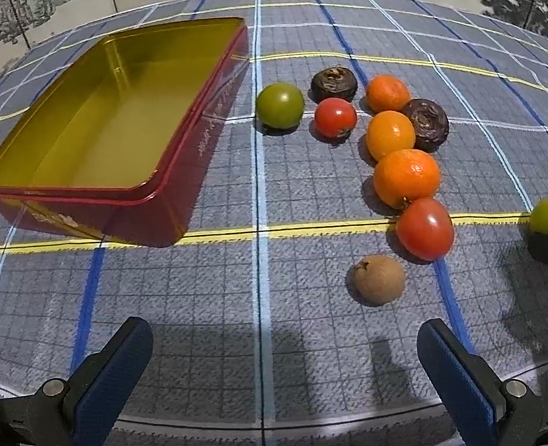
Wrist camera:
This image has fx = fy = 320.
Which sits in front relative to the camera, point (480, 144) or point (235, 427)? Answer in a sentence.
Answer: Point (235, 427) is nearer the lens.
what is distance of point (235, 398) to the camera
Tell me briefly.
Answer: 5.0 in from the camera.
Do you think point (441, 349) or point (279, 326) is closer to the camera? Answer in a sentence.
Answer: The nearer one is point (441, 349).
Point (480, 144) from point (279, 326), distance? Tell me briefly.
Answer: Around 8.8 in.
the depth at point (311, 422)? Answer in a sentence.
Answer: It's about 4.5 in away.
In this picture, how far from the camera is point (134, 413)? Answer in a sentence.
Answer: It's about 4.7 in away.
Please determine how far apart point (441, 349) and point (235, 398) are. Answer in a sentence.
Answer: That's roughly 3.6 in.
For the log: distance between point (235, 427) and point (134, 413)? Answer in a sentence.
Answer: I'd say 2.0 in.
